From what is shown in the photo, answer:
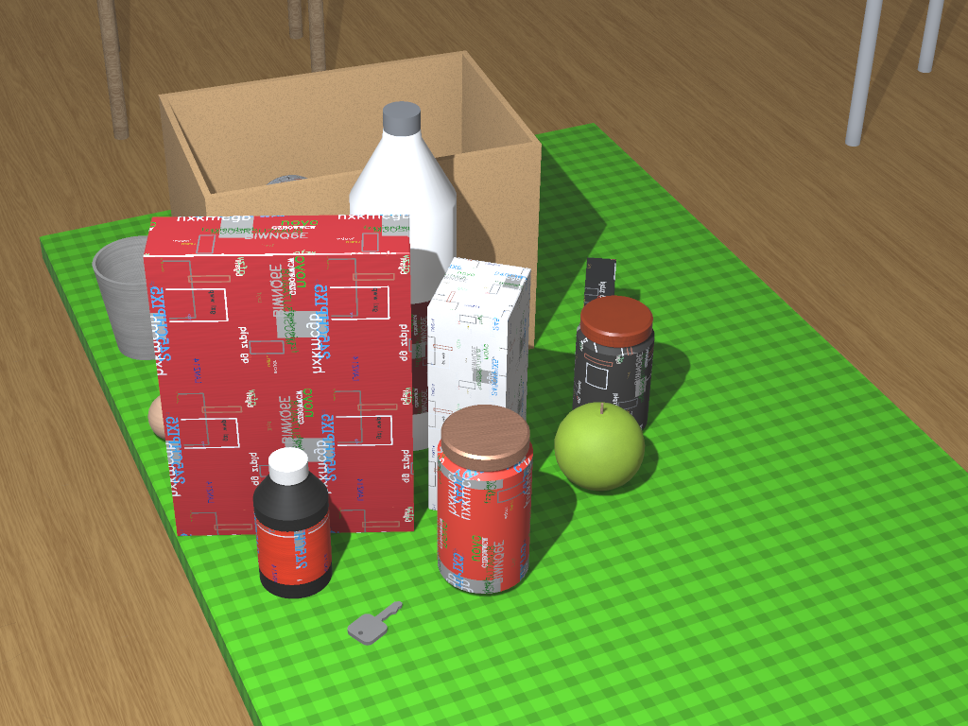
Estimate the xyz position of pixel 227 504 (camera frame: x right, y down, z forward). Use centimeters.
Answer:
(-20.8, 11.5, 138.0)

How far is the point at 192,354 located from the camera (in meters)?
1.293

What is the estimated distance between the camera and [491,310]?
1307 millimetres

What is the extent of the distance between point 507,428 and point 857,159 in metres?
2.058

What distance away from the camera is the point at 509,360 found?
133.3cm

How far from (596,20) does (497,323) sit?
2.489 m

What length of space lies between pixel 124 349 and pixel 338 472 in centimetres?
33.7

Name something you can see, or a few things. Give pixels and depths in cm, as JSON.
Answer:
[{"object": "jar", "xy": [484, 498], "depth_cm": 128.2}]

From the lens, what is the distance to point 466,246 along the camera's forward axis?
1.529 metres

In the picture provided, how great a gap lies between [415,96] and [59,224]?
4.822 ft

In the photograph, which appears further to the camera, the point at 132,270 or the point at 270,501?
the point at 132,270

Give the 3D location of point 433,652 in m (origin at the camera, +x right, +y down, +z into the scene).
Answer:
(-0.039, 0.221, 1.294)

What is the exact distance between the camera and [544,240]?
5.851ft

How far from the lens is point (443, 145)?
169.2cm

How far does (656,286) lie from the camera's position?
1.714 meters

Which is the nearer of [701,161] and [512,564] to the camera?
[512,564]

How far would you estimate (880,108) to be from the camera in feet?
11.010

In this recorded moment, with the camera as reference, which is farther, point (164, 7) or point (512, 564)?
point (164, 7)
